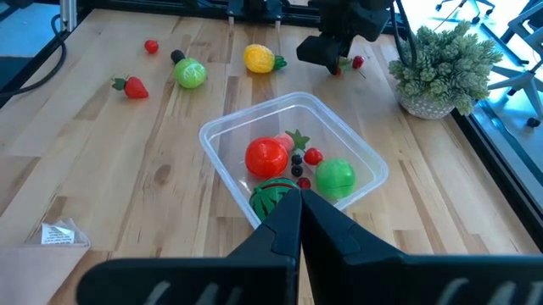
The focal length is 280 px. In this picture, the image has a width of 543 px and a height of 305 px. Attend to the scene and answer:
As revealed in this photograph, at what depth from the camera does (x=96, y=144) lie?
1.216 ft

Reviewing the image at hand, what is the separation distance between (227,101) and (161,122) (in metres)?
0.11

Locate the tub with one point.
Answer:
(223, 140)

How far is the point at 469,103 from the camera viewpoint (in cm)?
41.5

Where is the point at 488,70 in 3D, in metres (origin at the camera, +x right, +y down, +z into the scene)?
(0.307, -0.119, 0.394)

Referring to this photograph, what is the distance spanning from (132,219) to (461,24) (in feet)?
1.76

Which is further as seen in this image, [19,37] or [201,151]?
[19,37]

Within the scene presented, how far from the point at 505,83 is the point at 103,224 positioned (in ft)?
10.61

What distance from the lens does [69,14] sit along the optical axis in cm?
54.6

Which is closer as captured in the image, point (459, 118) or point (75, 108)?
point (75, 108)

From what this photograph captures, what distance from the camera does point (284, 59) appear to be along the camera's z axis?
562mm

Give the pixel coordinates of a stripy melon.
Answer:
(271, 196)

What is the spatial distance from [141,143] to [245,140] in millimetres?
146

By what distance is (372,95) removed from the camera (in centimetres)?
51.9

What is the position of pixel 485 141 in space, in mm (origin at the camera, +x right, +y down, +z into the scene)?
(343, -19, 446)

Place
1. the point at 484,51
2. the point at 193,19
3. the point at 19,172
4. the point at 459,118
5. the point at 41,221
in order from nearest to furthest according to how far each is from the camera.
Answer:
the point at 41,221 → the point at 19,172 → the point at 484,51 → the point at 459,118 → the point at 193,19

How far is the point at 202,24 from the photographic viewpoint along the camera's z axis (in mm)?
621

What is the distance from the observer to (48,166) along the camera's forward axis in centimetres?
34.1

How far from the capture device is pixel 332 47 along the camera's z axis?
454mm

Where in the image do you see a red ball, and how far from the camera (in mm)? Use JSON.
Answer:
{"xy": [266, 158], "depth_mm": 327}
